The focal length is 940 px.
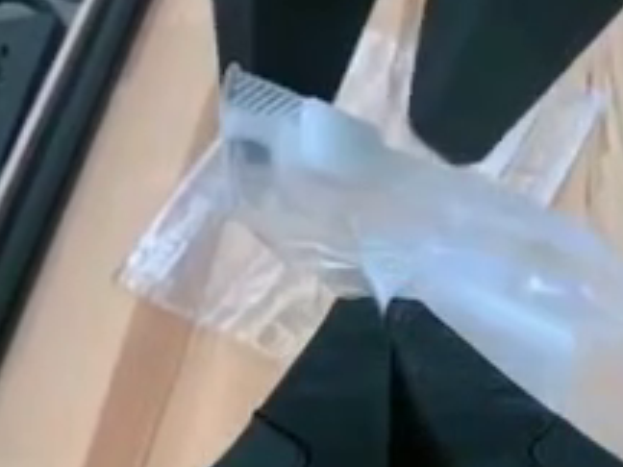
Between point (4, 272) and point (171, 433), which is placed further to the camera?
point (4, 272)

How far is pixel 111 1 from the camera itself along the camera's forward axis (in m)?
0.478

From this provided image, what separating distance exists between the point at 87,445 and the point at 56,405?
2.4 cm

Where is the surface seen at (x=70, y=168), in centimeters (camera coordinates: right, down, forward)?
(-11.3, -3.1, 43.6)

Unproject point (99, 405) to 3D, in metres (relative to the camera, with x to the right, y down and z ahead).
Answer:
(-0.082, 0.066, 0.362)

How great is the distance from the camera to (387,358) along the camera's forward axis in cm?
8.8

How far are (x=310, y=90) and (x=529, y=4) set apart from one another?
3.9cm

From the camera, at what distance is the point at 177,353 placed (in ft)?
1.202

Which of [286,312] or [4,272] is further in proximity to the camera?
[4,272]

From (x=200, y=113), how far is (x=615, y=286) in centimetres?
30.3

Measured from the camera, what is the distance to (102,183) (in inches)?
16.84

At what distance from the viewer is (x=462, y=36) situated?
0.110 m

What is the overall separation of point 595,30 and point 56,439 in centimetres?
29.1

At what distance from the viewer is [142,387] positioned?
0.362 metres

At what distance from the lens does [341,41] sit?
0.488 feet

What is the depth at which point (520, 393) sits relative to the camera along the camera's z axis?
0.080 m

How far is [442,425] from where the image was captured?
0.249ft

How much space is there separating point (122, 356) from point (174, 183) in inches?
3.33

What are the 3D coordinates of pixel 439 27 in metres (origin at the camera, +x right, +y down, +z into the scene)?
(0.015, -0.025, 0.112)

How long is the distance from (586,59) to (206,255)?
182 millimetres
